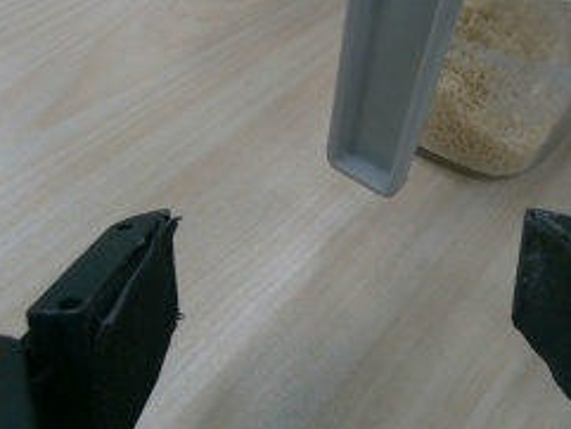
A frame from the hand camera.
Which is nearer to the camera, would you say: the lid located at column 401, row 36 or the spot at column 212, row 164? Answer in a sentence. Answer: Looking at the lid located at column 401, row 36 and the spot at column 212, row 164, what sits nearer the lens is the lid located at column 401, row 36.
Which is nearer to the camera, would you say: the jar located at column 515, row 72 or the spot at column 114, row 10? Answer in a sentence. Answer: Looking at the jar located at column 515, row 72 and the spot at column 114, row 10, what sits nearer the lens is the jar located at column 515, row 72.
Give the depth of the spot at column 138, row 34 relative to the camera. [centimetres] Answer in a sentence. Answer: The spot at column 138, row 34 is at a depth of 21 cm.
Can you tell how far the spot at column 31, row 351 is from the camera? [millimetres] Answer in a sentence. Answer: From where the picture was taken, the spot at column 31, row 351 is about 67 mm away.
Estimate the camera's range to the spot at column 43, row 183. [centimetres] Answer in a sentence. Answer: In this image, the depth of the spot at column 43, row 183 is roughly 17 cm.
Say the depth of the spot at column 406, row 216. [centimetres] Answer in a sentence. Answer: The spot at column 406, row 216 lies at roughly 16 cm from the camera.
